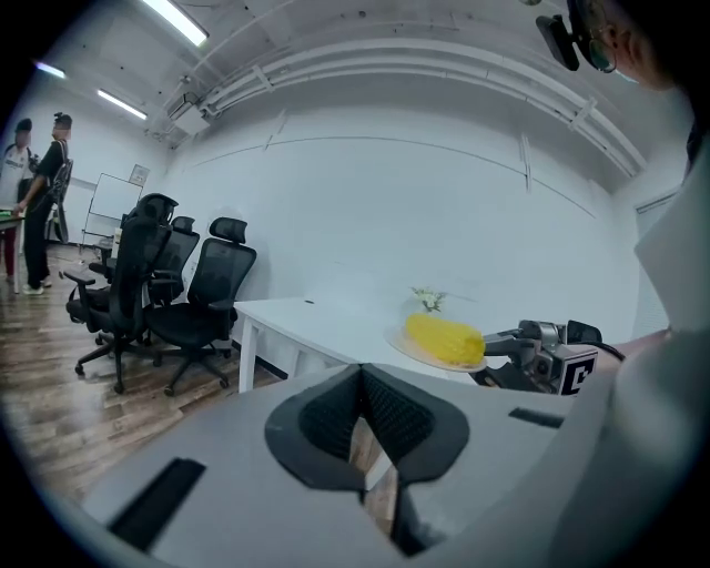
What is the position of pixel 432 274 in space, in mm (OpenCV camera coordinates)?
(496, -60, 1054)

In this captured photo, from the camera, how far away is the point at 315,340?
58.1 centimetres

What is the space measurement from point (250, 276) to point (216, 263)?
1.078 ft

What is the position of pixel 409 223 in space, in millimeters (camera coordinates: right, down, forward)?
(363, -414, 1089)

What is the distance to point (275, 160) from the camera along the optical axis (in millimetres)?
1389

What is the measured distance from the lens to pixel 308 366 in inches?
49.27

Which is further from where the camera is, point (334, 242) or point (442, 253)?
point (334, 242)

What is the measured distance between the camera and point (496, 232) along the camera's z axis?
0.95 meters

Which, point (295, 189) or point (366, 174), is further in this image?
point (295, 189)

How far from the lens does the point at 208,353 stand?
3.446 ft

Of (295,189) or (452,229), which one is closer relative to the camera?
(452,229)

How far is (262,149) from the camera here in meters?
1.45

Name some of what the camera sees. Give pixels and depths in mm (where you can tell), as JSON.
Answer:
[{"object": "table", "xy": [323, 323], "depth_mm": 783}, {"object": "plate", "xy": [413, 347]}]

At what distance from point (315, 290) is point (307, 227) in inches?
19.69

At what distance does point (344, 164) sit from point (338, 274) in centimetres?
91.5

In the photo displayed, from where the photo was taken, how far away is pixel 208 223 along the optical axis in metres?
1.26

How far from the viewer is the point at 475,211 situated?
38.64 inches

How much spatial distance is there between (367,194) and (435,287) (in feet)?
2.71
